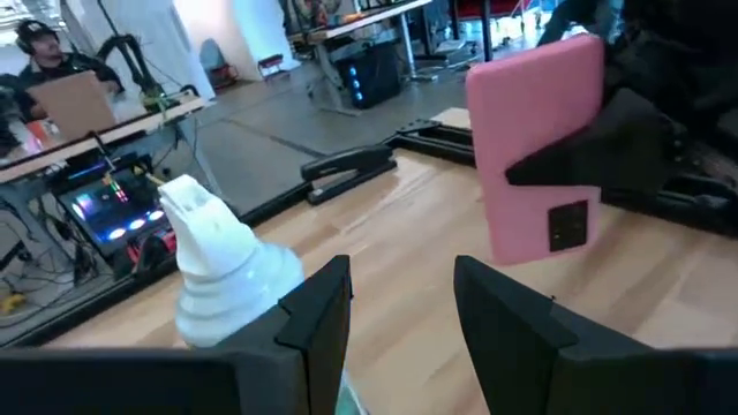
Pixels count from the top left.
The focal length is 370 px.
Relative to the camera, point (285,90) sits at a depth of 5.14 meters.
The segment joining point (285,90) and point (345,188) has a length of 4.97 meters.
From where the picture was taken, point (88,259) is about 2.32 meters away.
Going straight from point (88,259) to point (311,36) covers 2.50 meters.
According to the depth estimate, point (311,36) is 3.38 meters from the camera.
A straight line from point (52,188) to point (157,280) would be 2.24 meters long.
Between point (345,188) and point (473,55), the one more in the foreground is point (345,188).
